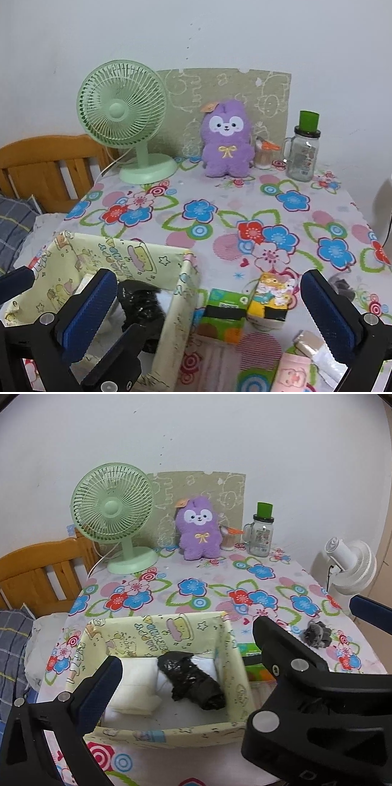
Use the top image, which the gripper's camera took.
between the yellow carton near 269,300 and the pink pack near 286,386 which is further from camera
The yellow carton.
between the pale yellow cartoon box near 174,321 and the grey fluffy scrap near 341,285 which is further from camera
The grey fluffy scrap.
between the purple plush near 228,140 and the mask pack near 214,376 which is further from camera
The purple plush.
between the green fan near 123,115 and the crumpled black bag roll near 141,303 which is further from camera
The green fan.
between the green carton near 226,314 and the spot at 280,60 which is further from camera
The spot at 280,60.
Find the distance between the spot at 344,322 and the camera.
60 millimetres.
